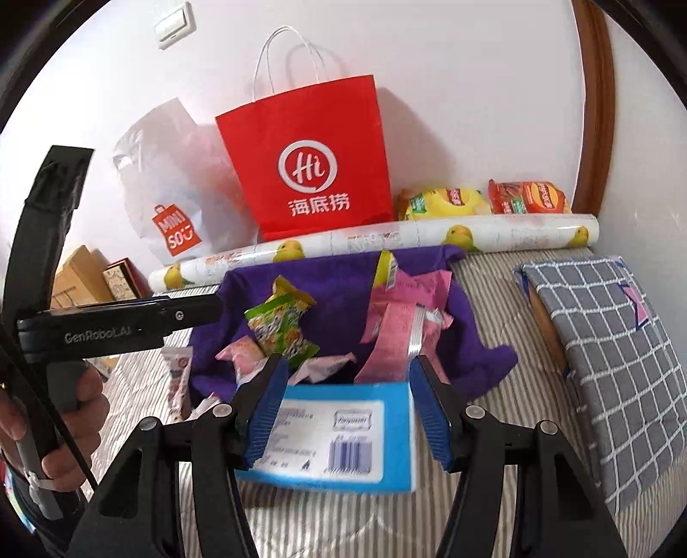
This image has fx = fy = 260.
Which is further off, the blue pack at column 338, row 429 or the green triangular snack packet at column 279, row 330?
the green triangular snack packet
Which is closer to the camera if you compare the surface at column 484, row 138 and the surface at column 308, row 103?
the surface at column 308, row 103
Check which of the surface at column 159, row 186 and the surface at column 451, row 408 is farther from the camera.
the surface at column 159, row 186
